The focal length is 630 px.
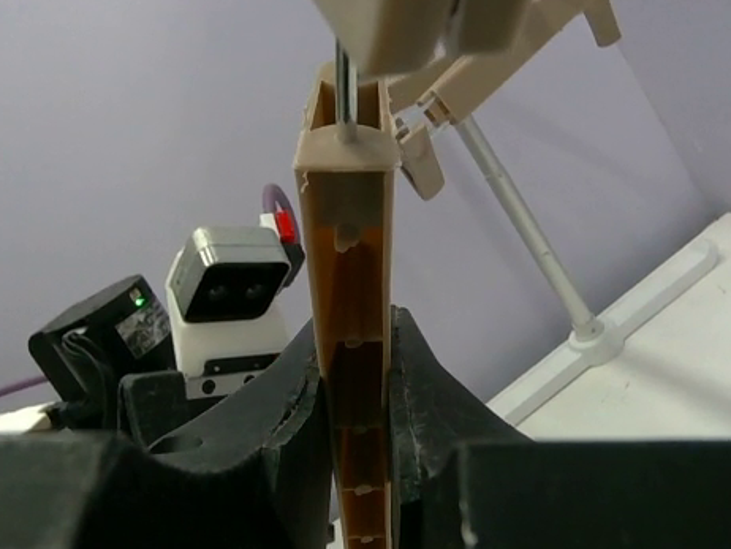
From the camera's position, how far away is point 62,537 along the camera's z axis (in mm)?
32

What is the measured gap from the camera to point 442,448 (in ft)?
0.24

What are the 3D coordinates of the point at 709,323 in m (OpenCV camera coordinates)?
(0.366, 0.052, 0.652)

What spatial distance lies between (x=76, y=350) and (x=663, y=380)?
0.54 metres

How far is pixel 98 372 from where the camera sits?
1.071 ft

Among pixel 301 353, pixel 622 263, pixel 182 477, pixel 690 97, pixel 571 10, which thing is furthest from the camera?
pixel 622 263

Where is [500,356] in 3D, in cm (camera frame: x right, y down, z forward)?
(18.1, 10.9, 83.5)

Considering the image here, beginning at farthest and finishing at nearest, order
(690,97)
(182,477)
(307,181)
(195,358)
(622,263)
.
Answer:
(622,263) > (690,97) > (195,358) > (307,181) > (182,477)

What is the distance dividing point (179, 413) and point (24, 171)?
54.4 cm

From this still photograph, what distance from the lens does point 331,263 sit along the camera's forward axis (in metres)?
0.10

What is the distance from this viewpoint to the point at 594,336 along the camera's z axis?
2.357 ft

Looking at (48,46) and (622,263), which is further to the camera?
(622,263)

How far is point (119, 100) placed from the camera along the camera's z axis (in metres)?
0.68

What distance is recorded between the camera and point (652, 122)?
81.4 cm

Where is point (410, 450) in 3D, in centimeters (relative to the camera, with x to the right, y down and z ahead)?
(0.5, 2.0, 7.2)

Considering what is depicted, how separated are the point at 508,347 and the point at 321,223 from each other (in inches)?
30.45

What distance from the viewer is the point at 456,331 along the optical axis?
81.7 centimetres

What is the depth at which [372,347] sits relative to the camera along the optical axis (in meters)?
0.11

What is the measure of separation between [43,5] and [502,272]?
0.61 m

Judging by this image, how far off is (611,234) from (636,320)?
0.15m

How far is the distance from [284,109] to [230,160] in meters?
0.09

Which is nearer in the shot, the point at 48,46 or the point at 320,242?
the point at 320,242

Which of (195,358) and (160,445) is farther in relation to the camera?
(195,358)
